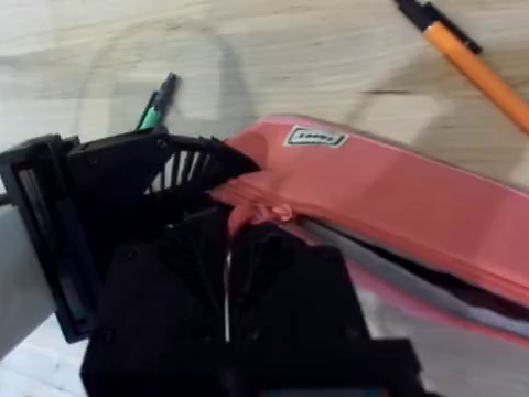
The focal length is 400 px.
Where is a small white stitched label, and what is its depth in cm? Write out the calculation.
Pixel: (303, 136)
Endpoints: (288, 135), (347, 138)
Apparent size = √((347 − 288)² + (138 − 135)²) = 59 px
Real size ≈ 3.7 cm
Distance = focal length × real size ÷ apparent size = 400 × 3.7 ÷ 59 = 25.1 cm
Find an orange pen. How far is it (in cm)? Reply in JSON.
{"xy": [445, 36], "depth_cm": 24.0}
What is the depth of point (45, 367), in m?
0.456
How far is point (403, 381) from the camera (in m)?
0.094
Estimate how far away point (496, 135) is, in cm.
24.3
